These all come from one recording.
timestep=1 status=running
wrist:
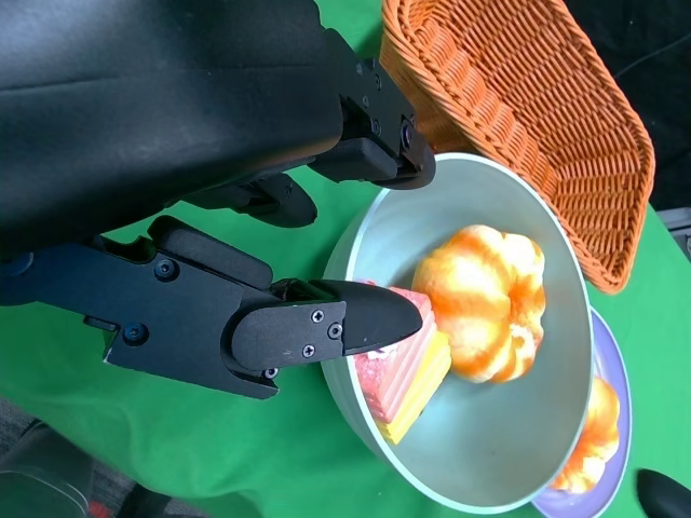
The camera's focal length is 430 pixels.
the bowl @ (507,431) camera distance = 276 millimeters.
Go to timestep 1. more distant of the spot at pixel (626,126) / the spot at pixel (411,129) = The spot at pixel (626,126).
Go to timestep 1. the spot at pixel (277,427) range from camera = 263 millimeters.
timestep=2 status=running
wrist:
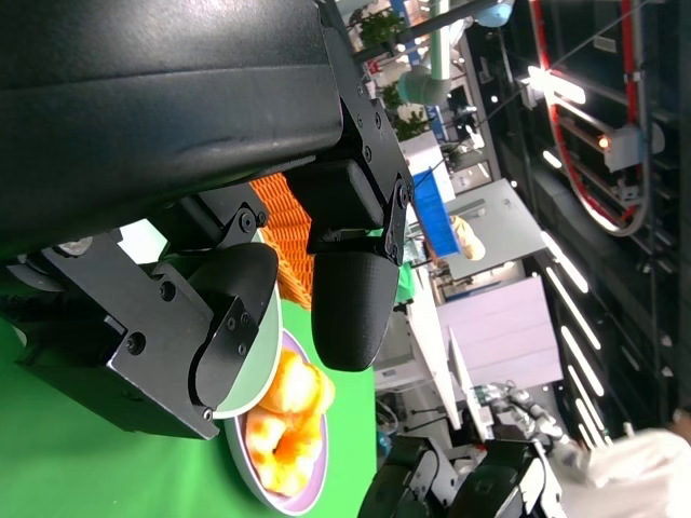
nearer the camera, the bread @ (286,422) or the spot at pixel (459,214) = The bread @ (286,422).
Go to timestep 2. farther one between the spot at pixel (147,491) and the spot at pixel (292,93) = The spot at pixel (147,491).
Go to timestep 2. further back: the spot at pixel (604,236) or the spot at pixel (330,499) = The spot at pixel (604,236).
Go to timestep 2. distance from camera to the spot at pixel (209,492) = 342 millimeters.
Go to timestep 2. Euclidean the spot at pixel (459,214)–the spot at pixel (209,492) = 1358 millimeters.
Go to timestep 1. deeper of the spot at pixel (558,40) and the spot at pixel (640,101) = The spot at pixel (640,101).
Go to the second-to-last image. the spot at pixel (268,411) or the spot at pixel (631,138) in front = The spot at pixel (268,411).
